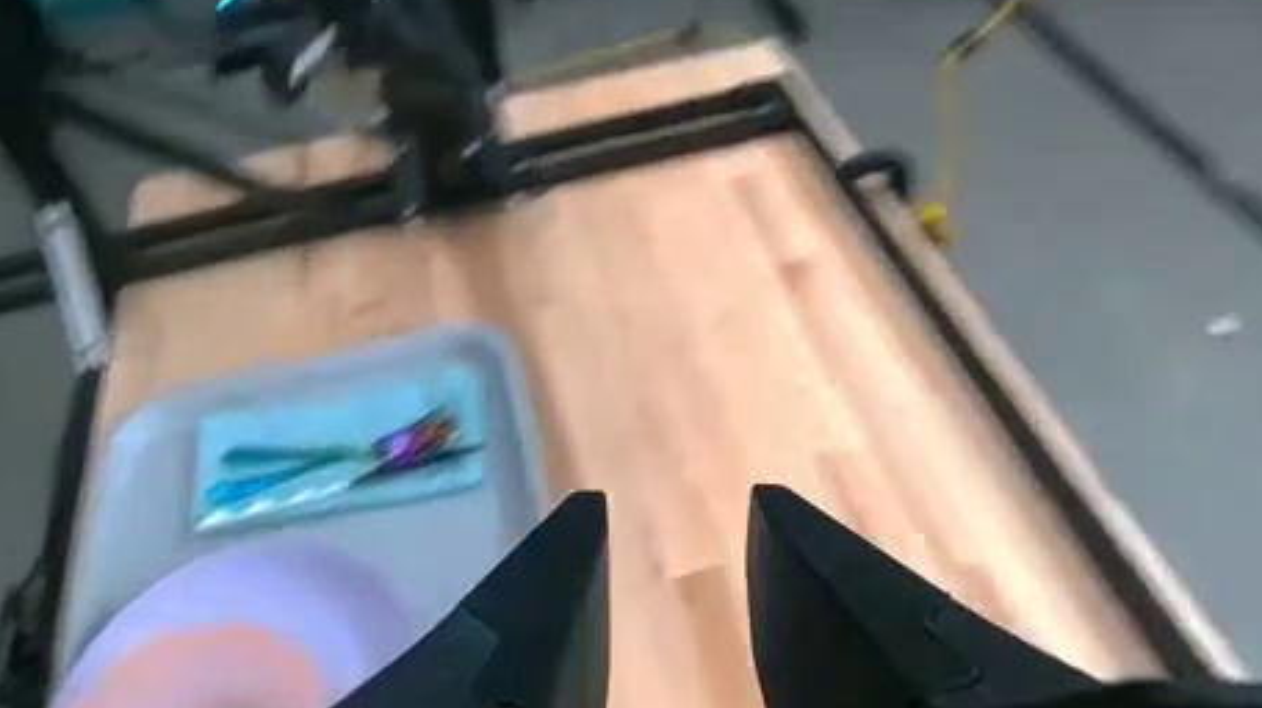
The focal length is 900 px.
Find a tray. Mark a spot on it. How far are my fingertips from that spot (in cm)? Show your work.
Where the fingertips would meet: at (674, 524), depth ≈ 10.9 cm
Tray: at (142, 463), depth ≈ 74.5 cm
Forward = object depth - fingertip depth = 74.5 - 10.9 = 63.6 cm
Right of the fingertips ≈ -38.1 cm
Down from the fingertips ≈ 5.8 cm
Distance = √(forward² + right² + down²) = √(63.6² + (-38.1)² + 5.8²) = 74.4 cm
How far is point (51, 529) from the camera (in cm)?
70.9
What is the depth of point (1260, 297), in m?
1.83
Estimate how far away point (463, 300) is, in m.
0.85
